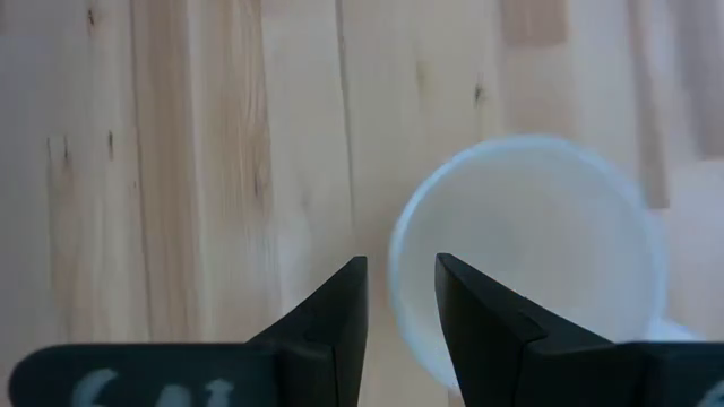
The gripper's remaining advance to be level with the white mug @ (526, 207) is 9.7 cm.
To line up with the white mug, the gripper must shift right.
